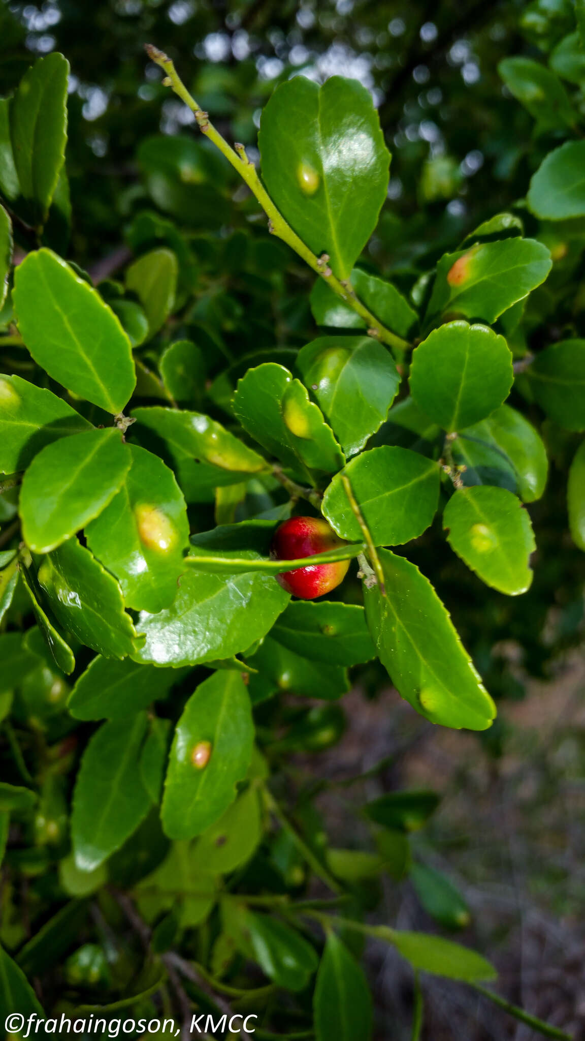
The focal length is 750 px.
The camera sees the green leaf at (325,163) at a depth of 4.5 inches.
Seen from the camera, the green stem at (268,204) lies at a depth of 4.4 inches.
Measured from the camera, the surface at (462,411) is 4.6 inches away.
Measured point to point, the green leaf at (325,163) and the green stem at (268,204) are 0.4 inches apart.
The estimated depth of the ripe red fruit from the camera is 4.4 inches.
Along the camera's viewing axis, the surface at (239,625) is 4.4 inches out.
